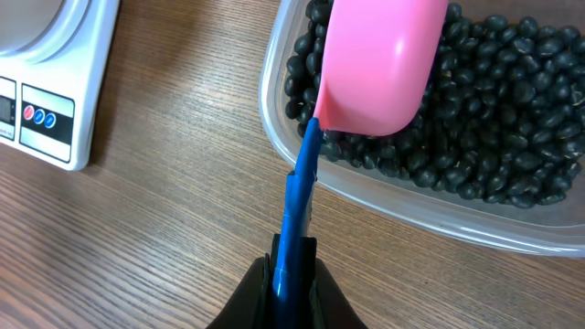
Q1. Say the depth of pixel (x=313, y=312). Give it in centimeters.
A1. Close to 6.7 cm.

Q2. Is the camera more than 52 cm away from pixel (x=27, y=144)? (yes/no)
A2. No

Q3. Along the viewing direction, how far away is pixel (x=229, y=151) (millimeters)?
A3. Looks like 223 mm.

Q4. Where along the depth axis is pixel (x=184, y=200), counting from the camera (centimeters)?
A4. Maybe 23.5 cm.

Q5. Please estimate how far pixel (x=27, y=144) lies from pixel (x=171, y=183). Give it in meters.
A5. I'd say 0.147 m.

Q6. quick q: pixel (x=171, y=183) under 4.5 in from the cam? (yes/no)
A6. No

